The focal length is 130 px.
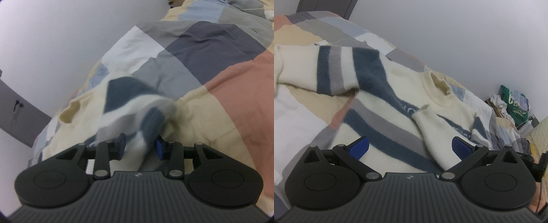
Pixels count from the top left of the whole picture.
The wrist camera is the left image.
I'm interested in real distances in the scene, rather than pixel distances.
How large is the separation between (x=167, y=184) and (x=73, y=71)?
3.947ft

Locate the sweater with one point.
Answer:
[145,120]

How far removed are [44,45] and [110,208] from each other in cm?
121.8

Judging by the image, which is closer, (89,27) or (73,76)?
(89,27)

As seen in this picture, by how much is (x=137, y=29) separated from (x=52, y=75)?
100.7cm

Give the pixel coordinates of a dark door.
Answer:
(18, 120)

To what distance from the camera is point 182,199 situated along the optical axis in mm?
39

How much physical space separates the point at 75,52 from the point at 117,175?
1.129 m

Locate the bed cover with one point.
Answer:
(222, 85)

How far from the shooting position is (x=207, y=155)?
0.254 feet

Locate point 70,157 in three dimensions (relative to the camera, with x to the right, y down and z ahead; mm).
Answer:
(-49, 36, 77)

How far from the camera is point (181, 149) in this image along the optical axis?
8.4cm

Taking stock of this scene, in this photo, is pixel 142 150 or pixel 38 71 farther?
pixel 38 71

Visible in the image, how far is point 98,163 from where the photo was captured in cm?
6.6

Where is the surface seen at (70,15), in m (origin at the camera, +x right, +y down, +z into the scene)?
(-0.531, -0.712, 0.703)

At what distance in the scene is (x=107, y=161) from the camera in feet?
0.223

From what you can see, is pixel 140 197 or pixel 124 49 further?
pixel 124 49

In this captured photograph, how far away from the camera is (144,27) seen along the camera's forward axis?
355 mm

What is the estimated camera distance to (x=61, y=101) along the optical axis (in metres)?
1.180

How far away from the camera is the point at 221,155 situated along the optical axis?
66mm
